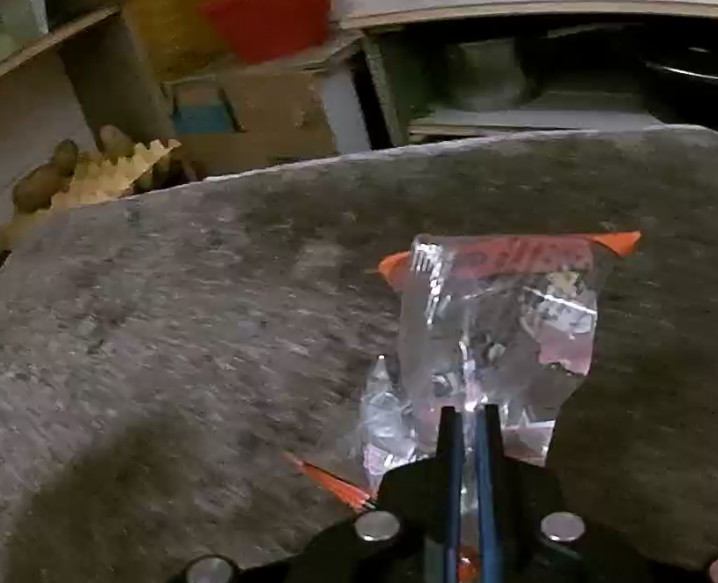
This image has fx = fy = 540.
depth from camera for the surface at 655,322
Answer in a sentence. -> The surface at 655,322 has a depth from the camera of 222 mm.
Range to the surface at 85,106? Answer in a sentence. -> The range from the camera to the surface at 85,106 is 946 mm.
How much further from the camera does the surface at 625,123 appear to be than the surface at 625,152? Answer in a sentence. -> The depth of the surface at 625,123 exceeds that of the surface at 625,152 by 346 mm.
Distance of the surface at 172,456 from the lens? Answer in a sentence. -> The distance from the camera to the surface at 172,456 comes out to 259 mm.
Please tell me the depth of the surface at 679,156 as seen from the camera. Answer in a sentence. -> The photo places the surface at 679,156 at a depth of 309 mm.
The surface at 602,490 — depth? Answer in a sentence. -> In camera coordinates, the surface at 602,490 has a depth of 175 mm.
